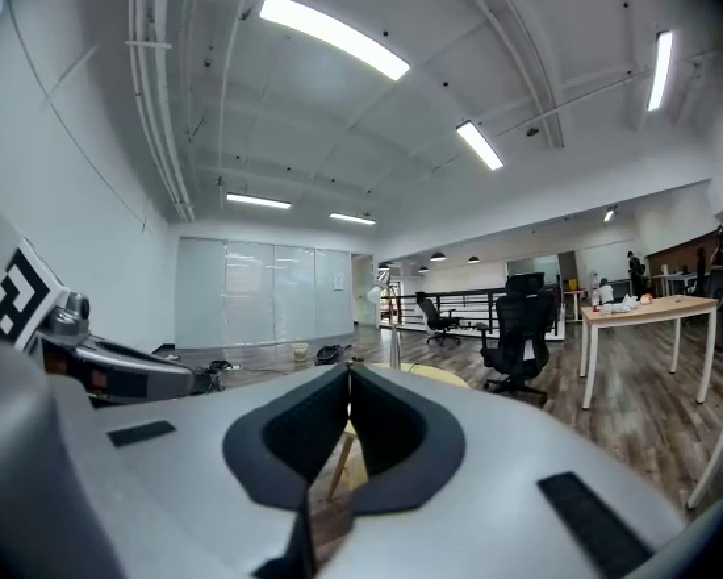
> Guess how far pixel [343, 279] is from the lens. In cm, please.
544.7 cm
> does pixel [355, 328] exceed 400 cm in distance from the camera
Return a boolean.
true
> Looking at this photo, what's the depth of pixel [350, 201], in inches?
192.2 in
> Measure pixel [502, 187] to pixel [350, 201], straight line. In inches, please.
139.4 in
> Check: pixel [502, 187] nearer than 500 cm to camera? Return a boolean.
true
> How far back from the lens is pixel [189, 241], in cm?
328.2 cm
